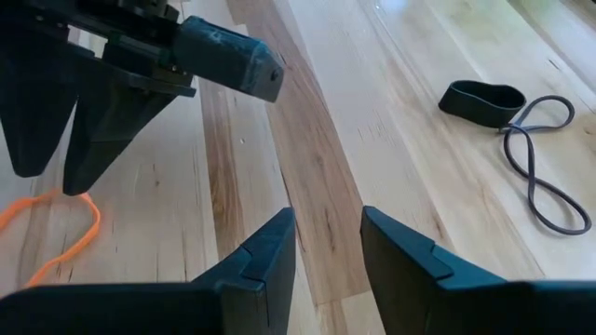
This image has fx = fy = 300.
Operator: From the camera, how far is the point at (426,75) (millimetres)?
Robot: 244 mm
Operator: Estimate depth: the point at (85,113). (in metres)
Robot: 0.133 m
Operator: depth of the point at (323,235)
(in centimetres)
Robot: 17.2 cm
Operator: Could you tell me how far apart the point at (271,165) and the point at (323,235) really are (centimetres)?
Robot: 5.5 cm
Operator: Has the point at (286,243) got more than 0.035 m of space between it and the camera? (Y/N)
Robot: Y
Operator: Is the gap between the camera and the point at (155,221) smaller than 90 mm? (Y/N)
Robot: N
